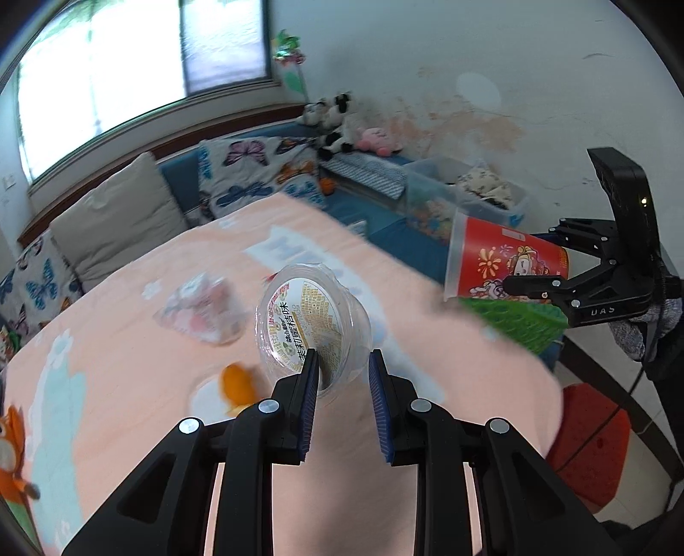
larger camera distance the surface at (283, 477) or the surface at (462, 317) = the surface at (462, 317)
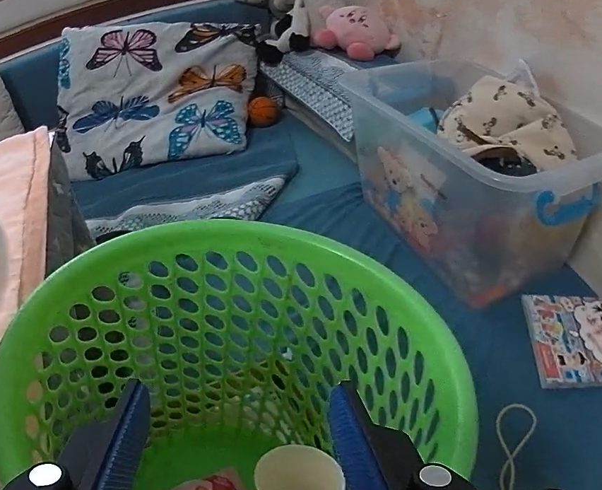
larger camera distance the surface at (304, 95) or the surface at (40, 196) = the surface at (304, 95)
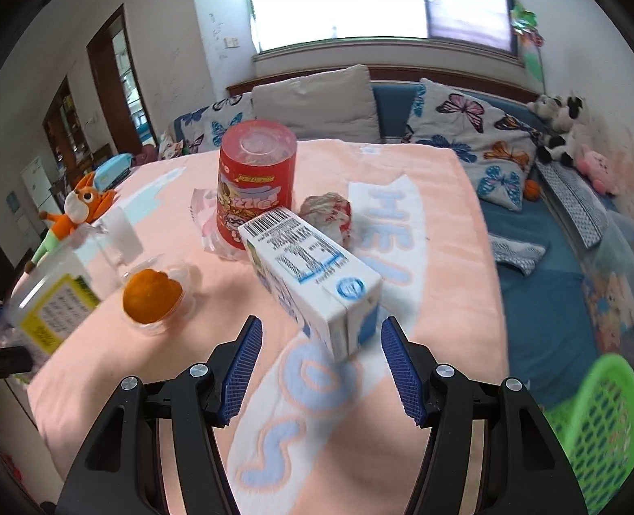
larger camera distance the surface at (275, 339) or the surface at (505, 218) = the surface at (505, 218)
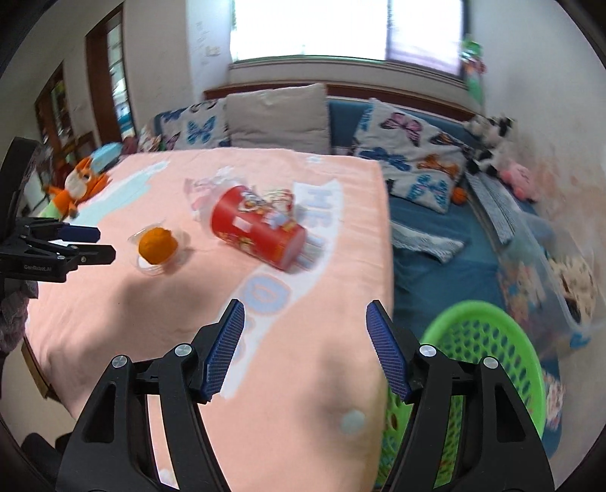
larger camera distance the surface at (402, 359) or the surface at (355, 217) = the surface at (355, 217)
